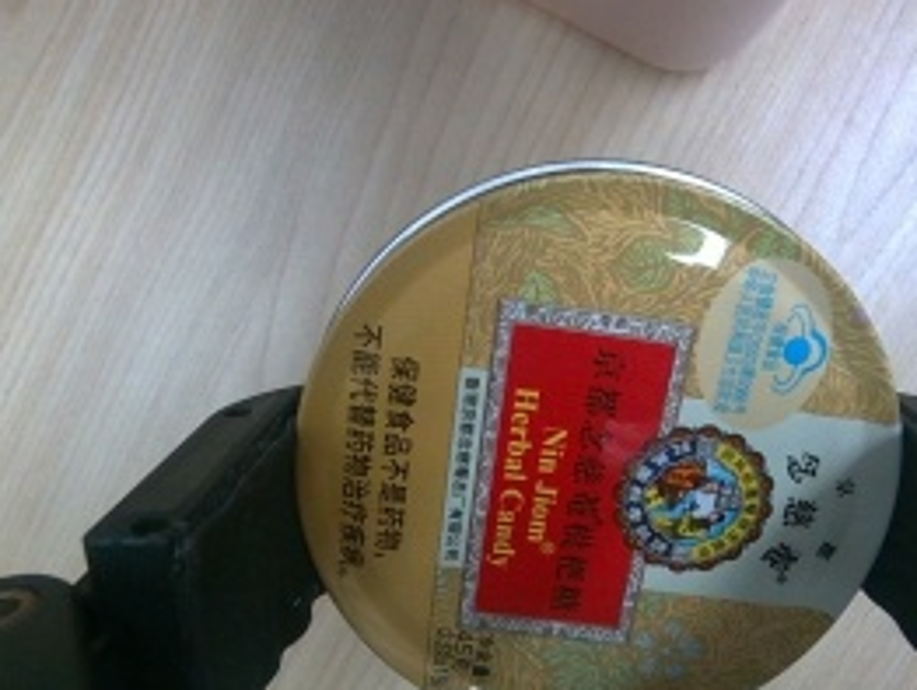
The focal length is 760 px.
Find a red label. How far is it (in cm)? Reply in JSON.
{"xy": [586, 383], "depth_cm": 8.2}
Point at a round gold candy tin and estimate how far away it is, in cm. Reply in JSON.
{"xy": [596, 457], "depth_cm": 8.5}
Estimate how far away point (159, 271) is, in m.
0.21
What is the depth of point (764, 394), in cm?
8.4
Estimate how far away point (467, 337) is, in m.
0.08
